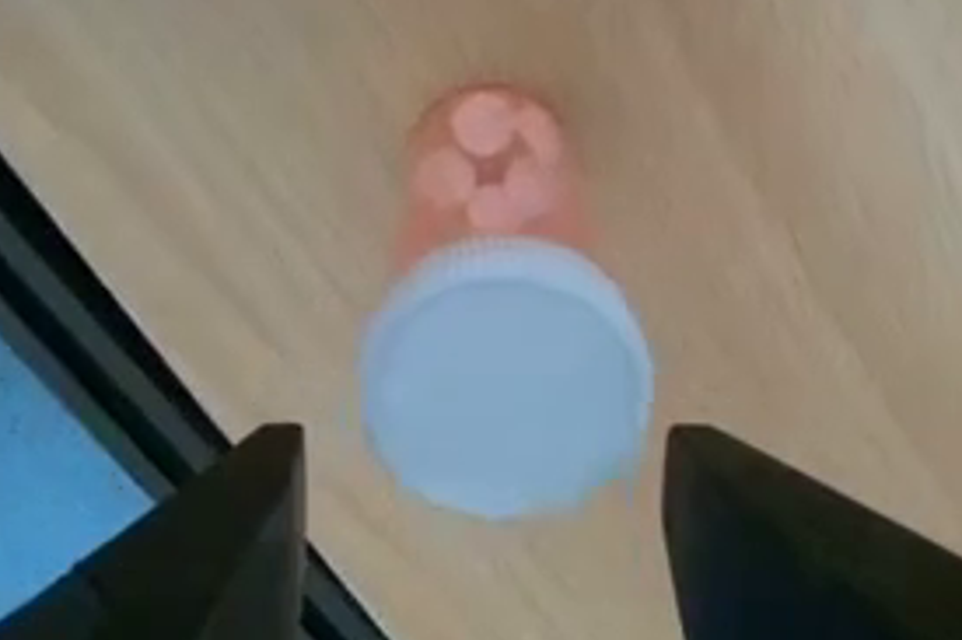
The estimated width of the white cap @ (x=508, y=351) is 26 mm.
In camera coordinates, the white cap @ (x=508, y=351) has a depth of 98 mm.
